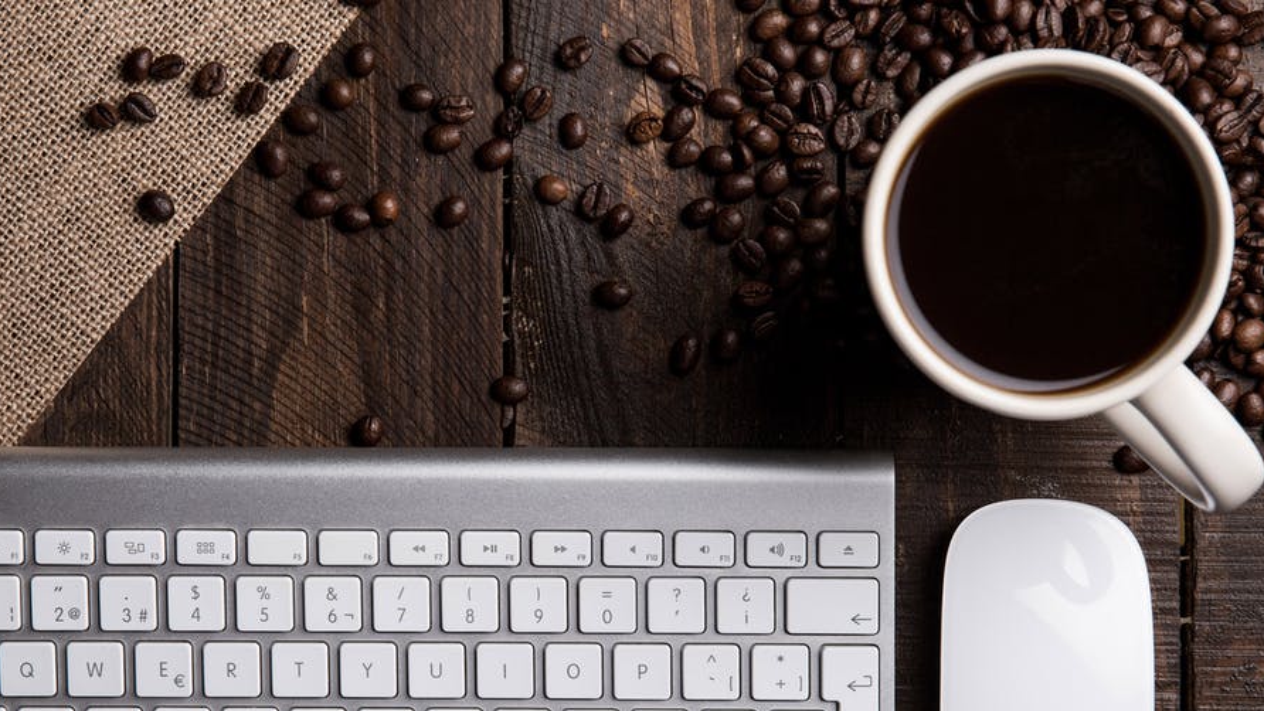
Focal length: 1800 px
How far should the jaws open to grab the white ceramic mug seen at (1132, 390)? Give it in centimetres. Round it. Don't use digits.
Eight centimetres
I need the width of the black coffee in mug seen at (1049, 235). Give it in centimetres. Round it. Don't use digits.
Eight centimetres
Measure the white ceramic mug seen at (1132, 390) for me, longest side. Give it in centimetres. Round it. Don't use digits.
Twelve centimetres
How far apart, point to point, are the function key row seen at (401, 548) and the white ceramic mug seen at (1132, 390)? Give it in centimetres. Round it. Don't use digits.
Nineteen centimetres
